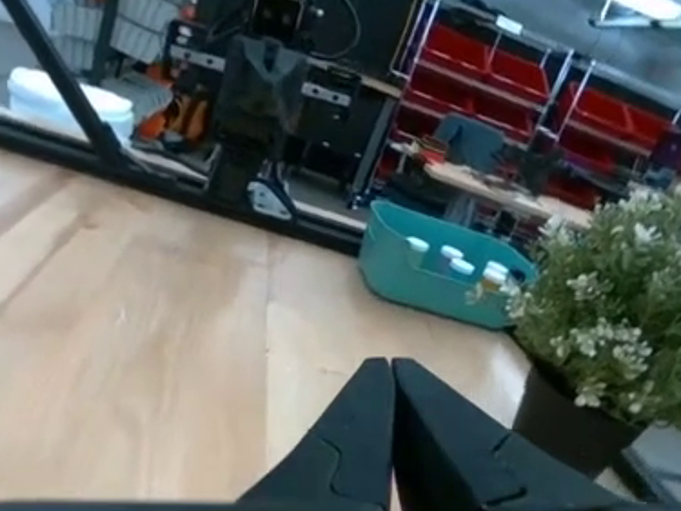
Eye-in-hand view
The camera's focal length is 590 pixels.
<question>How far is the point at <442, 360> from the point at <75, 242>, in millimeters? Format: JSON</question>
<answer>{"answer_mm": 360}</answer>
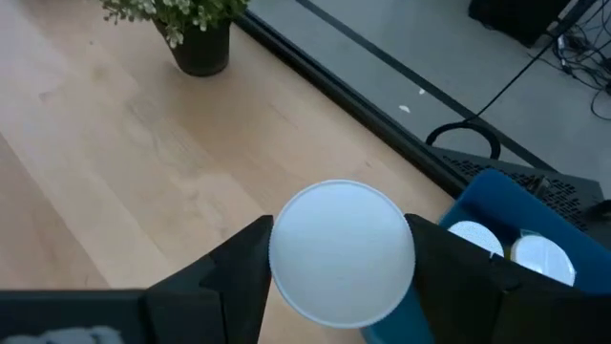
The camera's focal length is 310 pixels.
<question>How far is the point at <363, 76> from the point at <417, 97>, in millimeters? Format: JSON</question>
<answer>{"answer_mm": 303}</answer>
